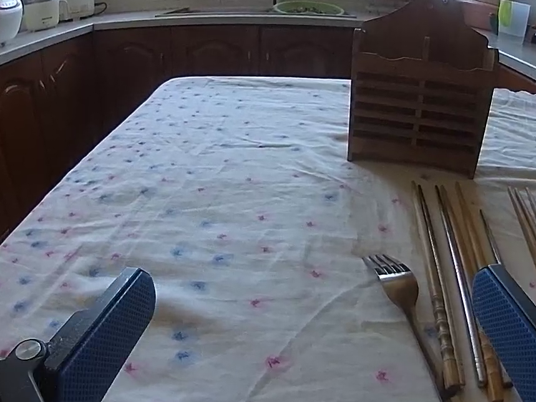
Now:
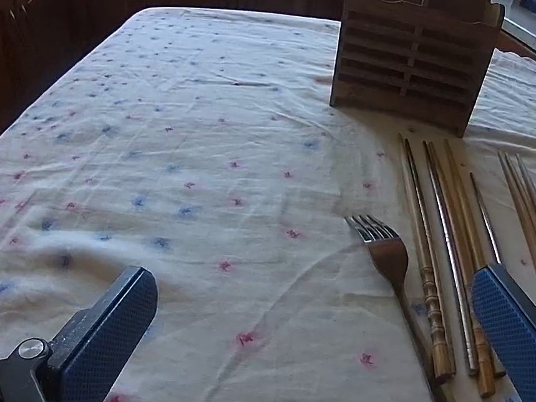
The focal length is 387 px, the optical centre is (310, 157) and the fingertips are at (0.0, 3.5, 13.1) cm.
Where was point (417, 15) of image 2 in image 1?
[419, 69]
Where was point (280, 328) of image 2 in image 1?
[304, 352]
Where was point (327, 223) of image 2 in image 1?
[346, 264]
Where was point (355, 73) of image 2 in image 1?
[368, 128]
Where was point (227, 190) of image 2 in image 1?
[256, 240]
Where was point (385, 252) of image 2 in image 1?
[398, 285]
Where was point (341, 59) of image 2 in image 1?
[354, 117]
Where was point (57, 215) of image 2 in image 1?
[103, 264]
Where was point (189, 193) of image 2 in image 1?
[221, 244]
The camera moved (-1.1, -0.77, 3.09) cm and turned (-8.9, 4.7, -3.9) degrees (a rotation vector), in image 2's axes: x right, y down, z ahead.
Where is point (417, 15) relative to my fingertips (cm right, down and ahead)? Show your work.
In image 1: (419, 69)
Lens distortion: too large to triangulate
Depth ≈ 31.5 cm
Right of the camera ≈ 9.4 cm
Down from the camera ≈ -12.5 cm
From the fingertips = (right, down, depth) − fingertips = (9.4, -12.5, 31.5) − (0.0, 3.5, 13.1) = (9.4, -16.0, 18.4) cm
Between the fingers? no
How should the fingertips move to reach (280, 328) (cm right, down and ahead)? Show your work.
In image 1: (304, 352)
Lens distortion: too large to triangulate
Depth ≈ 17.1 cm
Right of the camera ≈ -1.4 cm
Down from the camera ≈ 8.1 cm
From the fingertips = (right, down, depth) − fingertips = (-1.4, 8.1, 17.1) − (0.0, 3.5, 13.1) = (-1.4, 4.6, 4.0) cm
Between the fingers? no
